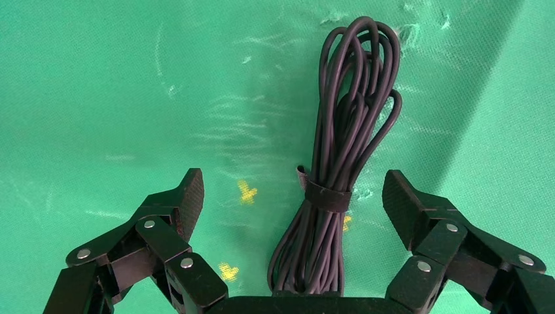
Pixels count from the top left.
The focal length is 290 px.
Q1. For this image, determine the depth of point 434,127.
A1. Measured from the camera, point 434,127 is 166 mm away.

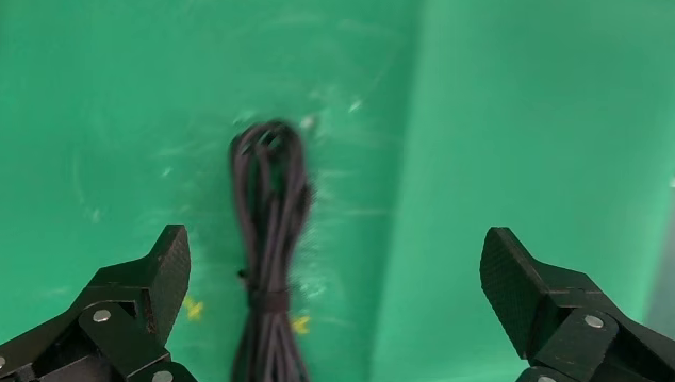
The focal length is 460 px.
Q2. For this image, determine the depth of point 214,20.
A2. Measured from the camera, point 214,20 is 248 mm away.

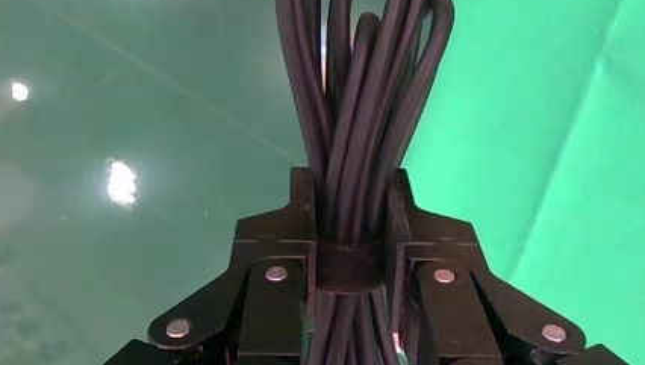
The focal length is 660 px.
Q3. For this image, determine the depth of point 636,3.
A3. Measured from the camera, point 636,3 is 399 mm away.

